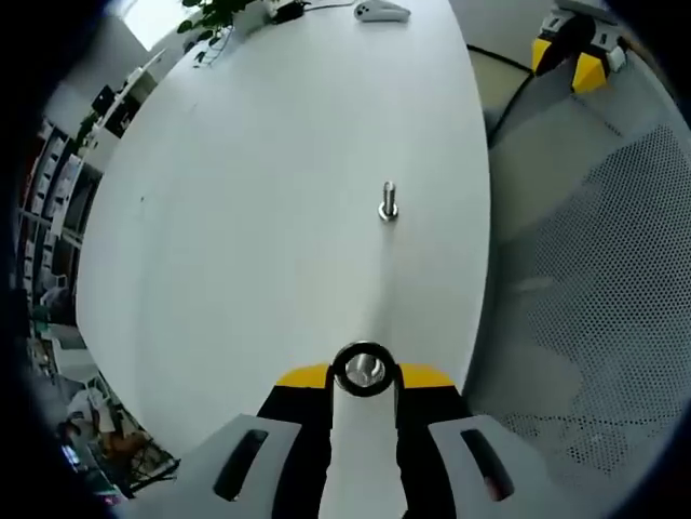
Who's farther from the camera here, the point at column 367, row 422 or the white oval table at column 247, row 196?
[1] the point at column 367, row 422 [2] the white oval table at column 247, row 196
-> [2]
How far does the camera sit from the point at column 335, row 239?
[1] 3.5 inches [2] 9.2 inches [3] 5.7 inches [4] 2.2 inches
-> [2]
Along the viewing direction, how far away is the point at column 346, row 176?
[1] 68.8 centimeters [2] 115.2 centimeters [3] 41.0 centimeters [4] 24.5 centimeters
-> [4]
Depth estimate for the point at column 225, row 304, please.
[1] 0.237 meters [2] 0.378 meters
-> [1]
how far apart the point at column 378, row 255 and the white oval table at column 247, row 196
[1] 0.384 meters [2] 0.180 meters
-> [2]
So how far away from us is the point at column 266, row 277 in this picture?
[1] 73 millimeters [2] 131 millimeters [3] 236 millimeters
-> [3]
